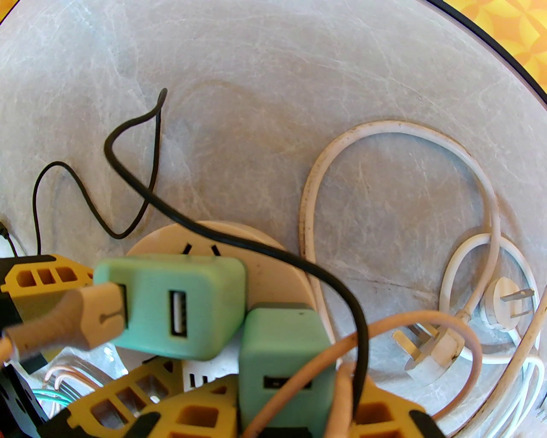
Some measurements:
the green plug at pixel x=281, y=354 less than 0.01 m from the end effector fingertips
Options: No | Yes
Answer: No
